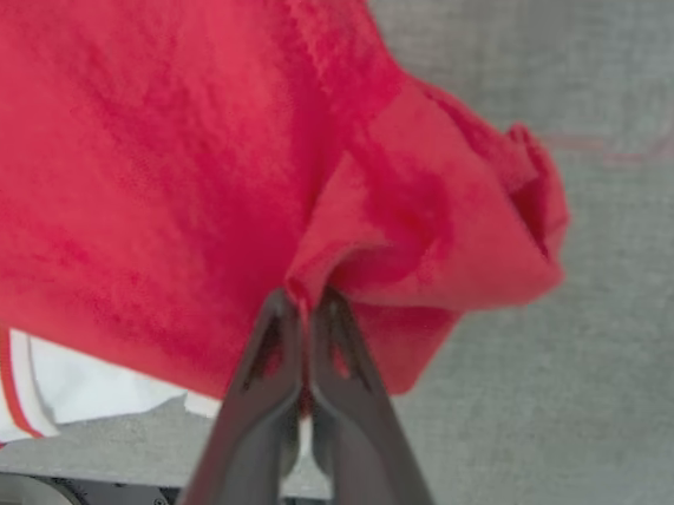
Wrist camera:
The z-distance from the camera to the spot at pixel (653, 67) is 12.4 centimetres.
The spot at pixel (553, 38) is at a depth of 12.2 centimetres.
The spot at pixel (671, 280) and the spot at pixel (351, 31) differ in depth, and the closer of them is the spot at pixel (351, 31).
The spot at pixel (589, 273) is at a depth of 13.5 centimetres.
The z-distance from the camera to the spot at pixel (640, 98) is 12.6 centimetres.
